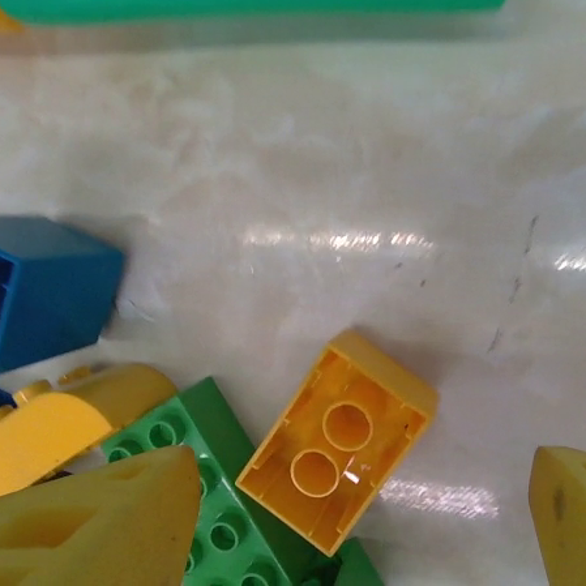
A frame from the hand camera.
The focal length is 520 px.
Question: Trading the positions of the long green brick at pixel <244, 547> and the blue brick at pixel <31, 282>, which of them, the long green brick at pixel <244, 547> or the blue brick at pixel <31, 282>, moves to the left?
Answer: the long green brick

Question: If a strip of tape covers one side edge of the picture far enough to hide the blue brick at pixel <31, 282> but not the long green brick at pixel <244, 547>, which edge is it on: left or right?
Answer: left

